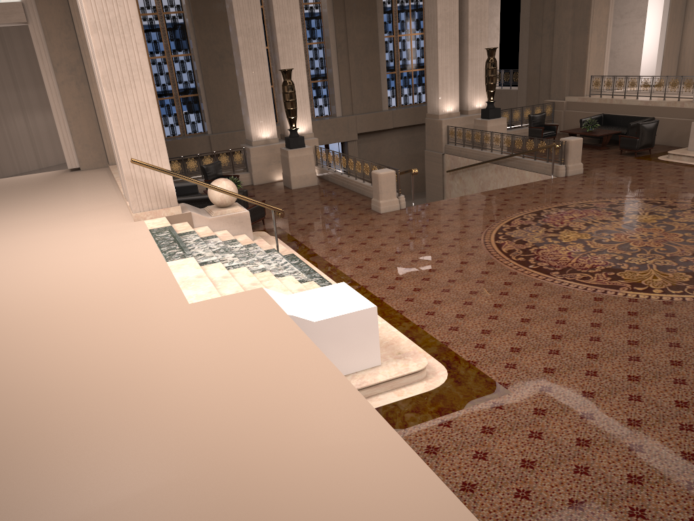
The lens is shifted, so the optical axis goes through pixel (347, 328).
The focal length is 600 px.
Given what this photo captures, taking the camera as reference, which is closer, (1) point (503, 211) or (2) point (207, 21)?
(1) point (503, 211)

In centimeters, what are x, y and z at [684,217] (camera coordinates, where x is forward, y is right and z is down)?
(1035, 584, -193)

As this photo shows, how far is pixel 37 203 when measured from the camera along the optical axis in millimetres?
11307

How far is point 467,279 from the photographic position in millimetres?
8550

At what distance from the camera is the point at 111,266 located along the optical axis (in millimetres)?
7331

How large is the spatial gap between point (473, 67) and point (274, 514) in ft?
57.5

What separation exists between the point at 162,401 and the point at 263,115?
43.0 feet

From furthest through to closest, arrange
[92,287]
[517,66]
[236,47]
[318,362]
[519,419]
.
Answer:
[517,66]
[236,47]
[92,287]
[519,419]
[318,362]

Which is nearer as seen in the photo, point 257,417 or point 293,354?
point 257,417

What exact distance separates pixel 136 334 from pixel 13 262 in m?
3.63

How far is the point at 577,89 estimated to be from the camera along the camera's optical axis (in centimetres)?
1905

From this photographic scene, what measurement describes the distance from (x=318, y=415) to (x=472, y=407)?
7.07ft

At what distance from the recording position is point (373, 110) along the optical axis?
2397cm

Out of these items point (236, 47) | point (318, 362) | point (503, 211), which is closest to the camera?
point (318, 362)

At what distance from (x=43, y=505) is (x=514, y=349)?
4.84 meters

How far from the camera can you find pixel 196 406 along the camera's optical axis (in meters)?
4.19

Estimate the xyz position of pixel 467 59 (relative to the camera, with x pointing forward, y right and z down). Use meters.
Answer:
(17.62, 3.57, -7.95)

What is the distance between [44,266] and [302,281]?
328cm

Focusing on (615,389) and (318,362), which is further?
(615,389)

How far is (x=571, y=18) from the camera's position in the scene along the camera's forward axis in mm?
18466

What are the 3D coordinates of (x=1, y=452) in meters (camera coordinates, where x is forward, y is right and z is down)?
(3.87, -2.24, 0.80)

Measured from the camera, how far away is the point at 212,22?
2053 centimetres

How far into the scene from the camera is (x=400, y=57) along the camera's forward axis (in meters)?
24.3
